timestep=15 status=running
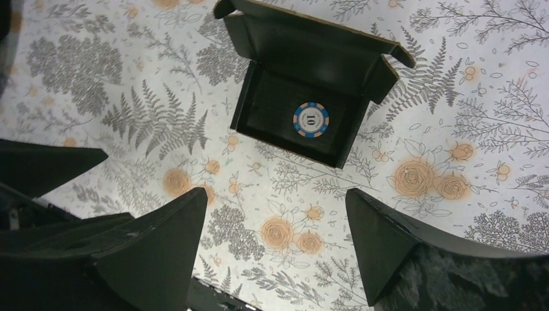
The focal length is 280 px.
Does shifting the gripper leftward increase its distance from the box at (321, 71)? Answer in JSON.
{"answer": true}
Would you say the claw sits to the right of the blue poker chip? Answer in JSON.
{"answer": false}
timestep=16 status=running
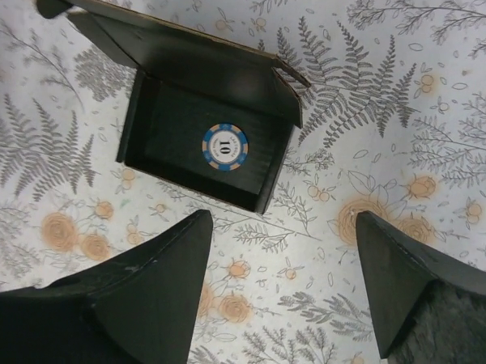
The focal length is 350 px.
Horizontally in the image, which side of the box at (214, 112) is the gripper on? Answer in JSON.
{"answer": "right"}
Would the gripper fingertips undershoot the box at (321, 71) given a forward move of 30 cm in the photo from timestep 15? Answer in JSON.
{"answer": false}
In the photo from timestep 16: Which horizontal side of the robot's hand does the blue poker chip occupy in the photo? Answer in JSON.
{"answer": "left"}
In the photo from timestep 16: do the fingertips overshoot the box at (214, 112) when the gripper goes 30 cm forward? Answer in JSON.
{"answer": true}
